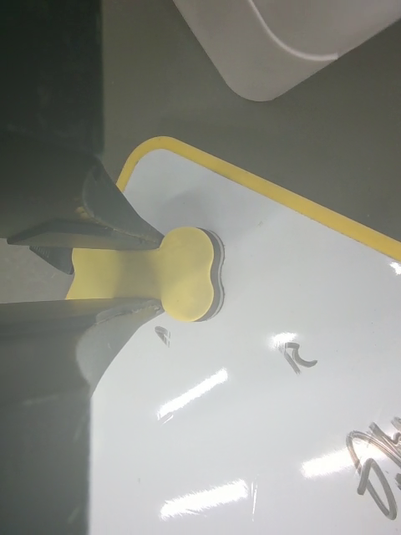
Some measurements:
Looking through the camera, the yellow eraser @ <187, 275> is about 13.0 cm away.
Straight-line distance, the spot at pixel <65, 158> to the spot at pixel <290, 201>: 10.5 cm.
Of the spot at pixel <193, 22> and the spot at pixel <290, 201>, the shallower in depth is the spot at pixel <290, 201>.
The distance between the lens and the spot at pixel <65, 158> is 3.9 cm.
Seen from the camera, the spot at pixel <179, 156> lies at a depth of 14.8 cm.
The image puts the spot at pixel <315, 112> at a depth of 18.2 cm.
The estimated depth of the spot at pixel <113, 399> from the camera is 16.5 cm.
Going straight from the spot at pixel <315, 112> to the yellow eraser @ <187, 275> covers 12.6 cm.
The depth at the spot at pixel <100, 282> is 13.8 cm.
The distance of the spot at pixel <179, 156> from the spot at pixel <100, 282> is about 6.7 cm.
